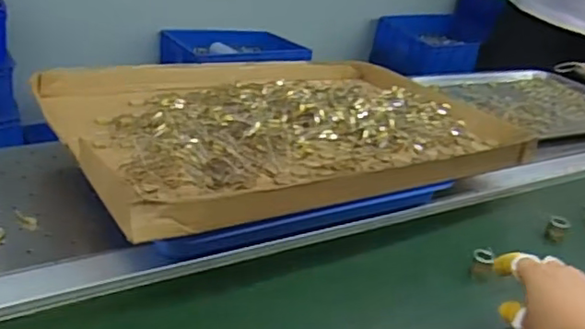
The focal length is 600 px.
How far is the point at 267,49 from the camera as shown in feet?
7.093

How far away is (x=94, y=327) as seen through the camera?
47.4cm

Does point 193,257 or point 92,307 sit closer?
point 92,307

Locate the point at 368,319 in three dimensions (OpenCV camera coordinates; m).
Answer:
(0.065, 0.134, 0.535)

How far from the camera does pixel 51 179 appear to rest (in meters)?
0.652

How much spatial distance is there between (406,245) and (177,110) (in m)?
0.310

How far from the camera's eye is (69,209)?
603mm

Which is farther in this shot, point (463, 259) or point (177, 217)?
point (463, 259)

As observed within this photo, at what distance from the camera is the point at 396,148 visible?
0.717 metres

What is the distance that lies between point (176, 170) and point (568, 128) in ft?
2.337

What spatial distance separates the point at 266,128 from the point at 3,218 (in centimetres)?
27.5

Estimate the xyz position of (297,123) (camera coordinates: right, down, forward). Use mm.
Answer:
(5, -50, 741)

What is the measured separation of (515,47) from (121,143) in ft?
4.050

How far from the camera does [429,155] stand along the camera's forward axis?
73.0cm

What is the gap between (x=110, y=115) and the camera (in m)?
0.702

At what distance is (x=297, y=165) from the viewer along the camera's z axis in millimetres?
641

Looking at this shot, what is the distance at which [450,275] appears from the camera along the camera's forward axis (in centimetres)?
60.9

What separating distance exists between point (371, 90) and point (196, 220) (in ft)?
1.328

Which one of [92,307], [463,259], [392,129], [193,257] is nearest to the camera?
[92,307]

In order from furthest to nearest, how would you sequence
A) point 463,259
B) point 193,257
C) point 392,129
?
point 392,129, point 463,259, point 193,257

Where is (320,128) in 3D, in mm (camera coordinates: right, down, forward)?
(33, -44, 731)

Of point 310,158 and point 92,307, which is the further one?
point 310,158

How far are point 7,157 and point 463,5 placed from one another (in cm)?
236.4
